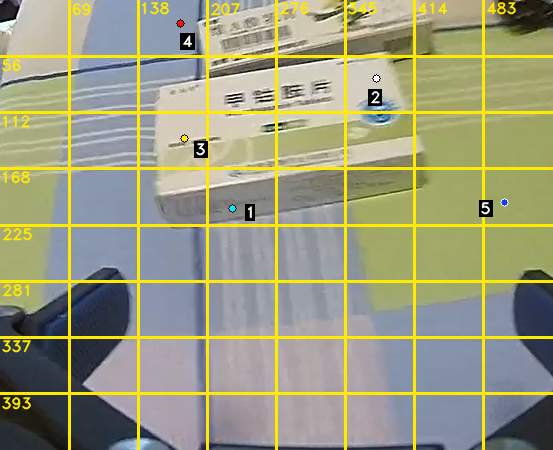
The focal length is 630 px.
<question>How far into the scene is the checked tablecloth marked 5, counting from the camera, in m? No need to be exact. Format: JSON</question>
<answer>{"answer_m": 0.28}</answer>
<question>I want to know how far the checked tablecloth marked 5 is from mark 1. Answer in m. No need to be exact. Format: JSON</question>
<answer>{"answer_m": 0.13}</answer>
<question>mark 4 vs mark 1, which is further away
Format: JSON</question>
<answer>{"answer": "mark 4"}</answer>
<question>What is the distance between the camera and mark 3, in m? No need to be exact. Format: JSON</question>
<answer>{"answer_m": 0.29}</answer>
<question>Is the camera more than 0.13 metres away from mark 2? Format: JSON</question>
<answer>{"answer": true}</answer>
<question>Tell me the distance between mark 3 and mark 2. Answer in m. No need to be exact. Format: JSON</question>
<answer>{"answer_m": 0.10}</answer>
